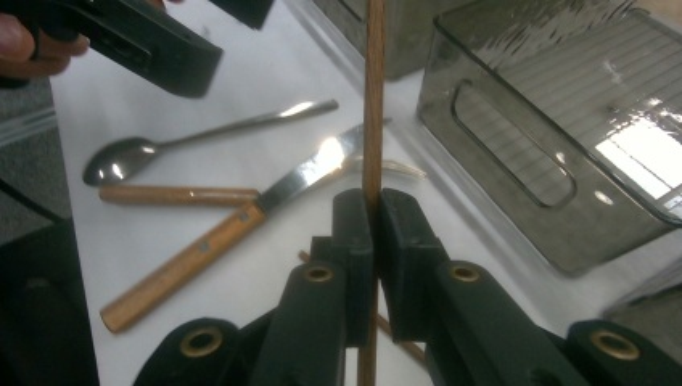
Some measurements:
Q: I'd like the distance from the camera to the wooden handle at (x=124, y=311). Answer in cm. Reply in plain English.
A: Along the camera's viewing axis, the wooden handle at (x=124, y=311) is 18.0 cm out.
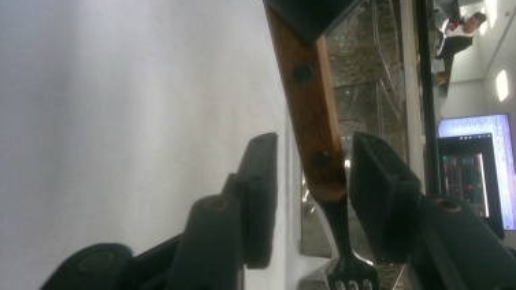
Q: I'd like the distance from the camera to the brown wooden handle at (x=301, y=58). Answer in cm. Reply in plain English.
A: Along the camera's viewing axis, the brown wooden handle at (x=301, y=58) is 8.1 cm out.
